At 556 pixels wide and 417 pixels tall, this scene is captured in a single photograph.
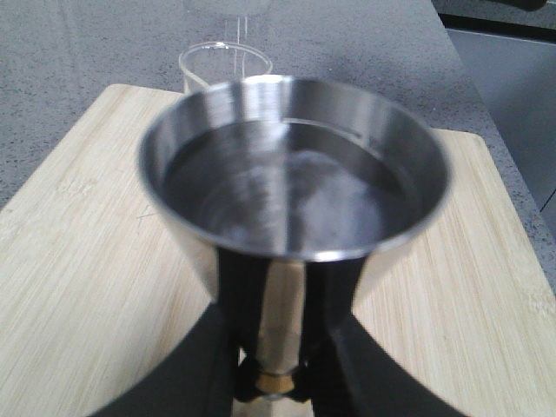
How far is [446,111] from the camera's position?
0.39 metres

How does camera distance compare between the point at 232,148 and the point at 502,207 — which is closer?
the point at 232,148

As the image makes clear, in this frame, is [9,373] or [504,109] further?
[504,109]

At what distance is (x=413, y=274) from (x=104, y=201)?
16.5 cm

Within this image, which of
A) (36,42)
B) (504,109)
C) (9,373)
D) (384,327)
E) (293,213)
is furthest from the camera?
(504,109)

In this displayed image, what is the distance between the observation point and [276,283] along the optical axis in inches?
2.44

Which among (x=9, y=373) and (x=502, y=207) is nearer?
(x=9, y=373)

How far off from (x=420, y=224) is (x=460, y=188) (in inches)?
9.17

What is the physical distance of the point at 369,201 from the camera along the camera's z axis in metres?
0.10

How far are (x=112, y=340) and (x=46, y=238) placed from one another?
67 mm

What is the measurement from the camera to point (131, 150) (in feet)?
0.86

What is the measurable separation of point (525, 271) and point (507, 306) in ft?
0.10

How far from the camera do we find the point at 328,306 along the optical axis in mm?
69

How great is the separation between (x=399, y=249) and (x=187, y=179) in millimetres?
47

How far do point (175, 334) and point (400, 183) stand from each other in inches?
4.74

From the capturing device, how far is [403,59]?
0.46 meters

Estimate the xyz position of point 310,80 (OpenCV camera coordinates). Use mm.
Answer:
(7, -25, 98)

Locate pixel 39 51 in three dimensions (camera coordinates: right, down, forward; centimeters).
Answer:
(-20.9, -12.2, 37.8)

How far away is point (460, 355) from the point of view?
191 mm

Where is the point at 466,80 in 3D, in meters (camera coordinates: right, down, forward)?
(0.195, -0.115, 0.448)

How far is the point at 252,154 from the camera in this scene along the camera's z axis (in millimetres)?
101

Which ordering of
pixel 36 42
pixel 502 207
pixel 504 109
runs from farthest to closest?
pixel 504 109 > pixel 36 42 > pixel 502 207

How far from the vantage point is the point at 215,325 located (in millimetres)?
86
